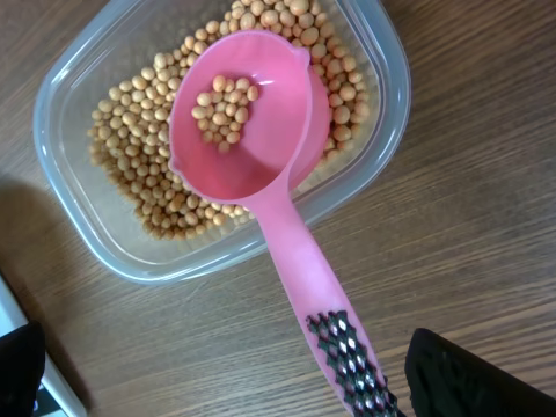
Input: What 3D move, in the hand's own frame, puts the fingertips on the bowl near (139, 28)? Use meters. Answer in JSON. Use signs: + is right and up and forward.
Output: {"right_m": -0.04, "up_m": 0.07, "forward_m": 0.11}
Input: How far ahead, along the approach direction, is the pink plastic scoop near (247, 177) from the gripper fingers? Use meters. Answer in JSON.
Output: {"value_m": 0.10}
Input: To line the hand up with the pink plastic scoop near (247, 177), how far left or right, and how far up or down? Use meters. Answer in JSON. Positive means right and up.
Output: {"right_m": 0.01, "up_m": 0.01}
